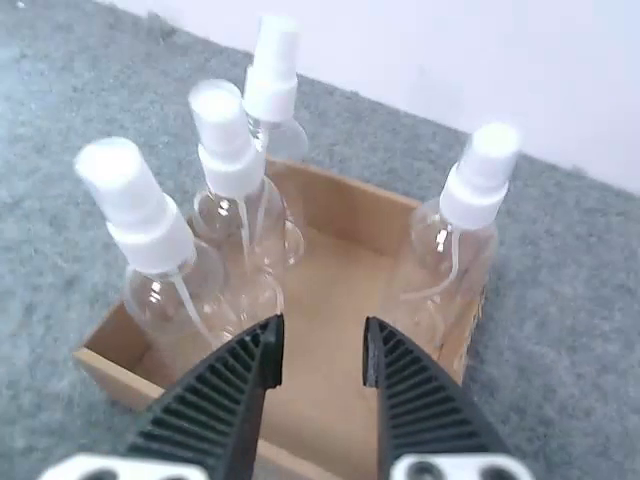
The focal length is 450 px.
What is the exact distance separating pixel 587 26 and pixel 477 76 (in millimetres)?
76

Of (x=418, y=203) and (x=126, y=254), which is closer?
(x=126, y=254)

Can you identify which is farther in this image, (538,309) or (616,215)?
(616,215)

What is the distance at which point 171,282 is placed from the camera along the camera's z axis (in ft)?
0.554

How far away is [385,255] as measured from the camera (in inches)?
11.52

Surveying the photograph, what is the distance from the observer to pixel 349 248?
0.971 feet

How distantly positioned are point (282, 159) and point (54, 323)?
0.519 feet

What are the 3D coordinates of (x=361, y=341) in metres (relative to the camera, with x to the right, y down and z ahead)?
(0.018, 0.058, 0.258)

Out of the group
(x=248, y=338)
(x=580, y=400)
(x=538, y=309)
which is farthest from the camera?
(x=538, y=309)

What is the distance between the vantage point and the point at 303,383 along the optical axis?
241 millimetres

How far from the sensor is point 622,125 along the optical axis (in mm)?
316

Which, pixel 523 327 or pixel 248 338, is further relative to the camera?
pixel 523 327

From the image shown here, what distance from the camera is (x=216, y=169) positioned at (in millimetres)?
169

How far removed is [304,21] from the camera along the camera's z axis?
37.2 centimetres

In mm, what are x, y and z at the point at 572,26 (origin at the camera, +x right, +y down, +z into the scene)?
(155, -136, 287)

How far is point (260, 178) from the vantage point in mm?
188

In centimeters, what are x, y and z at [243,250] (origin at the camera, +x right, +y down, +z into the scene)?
(-3.9, 0.4, 20.6)

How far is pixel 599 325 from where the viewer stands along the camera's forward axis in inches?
10.84

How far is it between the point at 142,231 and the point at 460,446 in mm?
107

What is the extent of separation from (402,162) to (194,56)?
22.1 cm

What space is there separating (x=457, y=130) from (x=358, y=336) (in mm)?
209

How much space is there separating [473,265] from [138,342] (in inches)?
6.77

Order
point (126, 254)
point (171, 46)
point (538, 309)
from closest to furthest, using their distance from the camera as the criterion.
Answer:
point (126, 254)
point (538, 309)
point (171, 46)
